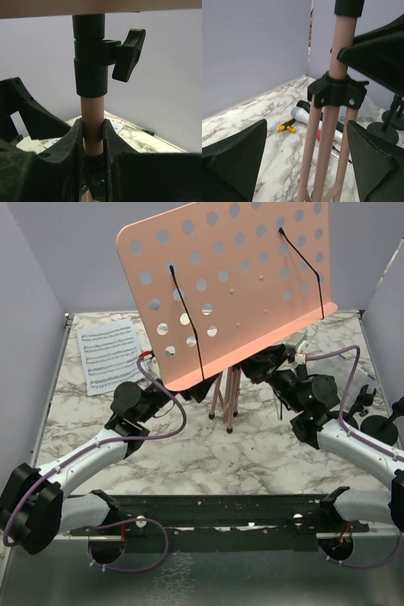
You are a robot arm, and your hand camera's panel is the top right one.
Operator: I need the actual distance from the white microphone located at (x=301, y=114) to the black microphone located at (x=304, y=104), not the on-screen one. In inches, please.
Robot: Roughly 2.3 in
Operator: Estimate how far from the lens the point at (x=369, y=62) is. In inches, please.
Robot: Roughly 6.3 in
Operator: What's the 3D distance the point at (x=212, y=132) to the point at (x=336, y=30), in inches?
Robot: Roughly 21.0 in
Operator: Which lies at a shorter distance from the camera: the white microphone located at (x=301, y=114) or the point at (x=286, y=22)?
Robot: The white microphone located at (x=301, y=114)
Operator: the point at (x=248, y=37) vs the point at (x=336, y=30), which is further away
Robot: The point at (x=248, y=37)
